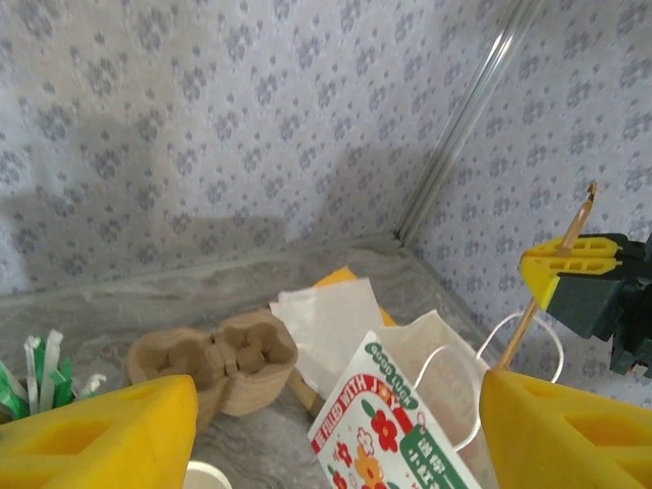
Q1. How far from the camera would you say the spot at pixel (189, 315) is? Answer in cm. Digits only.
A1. 70.5

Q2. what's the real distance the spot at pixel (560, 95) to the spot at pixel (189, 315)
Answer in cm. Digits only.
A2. 79.7

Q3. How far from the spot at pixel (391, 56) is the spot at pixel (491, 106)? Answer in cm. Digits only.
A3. 28.6

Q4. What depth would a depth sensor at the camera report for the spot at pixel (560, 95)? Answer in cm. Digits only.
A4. 74.8

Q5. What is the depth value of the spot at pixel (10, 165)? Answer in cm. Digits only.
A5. 51.9

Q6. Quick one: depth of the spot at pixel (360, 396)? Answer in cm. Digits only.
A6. 47.8

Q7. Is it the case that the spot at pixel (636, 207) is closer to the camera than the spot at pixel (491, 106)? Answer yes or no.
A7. yes

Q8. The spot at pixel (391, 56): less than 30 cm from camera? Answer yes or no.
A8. no

